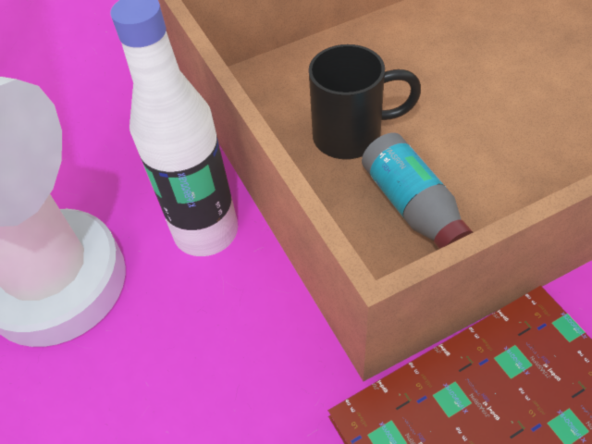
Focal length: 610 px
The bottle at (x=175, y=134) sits 420 mm from the camera.
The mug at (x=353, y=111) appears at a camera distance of 537 mm.
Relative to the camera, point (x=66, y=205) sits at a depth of 581 mm.
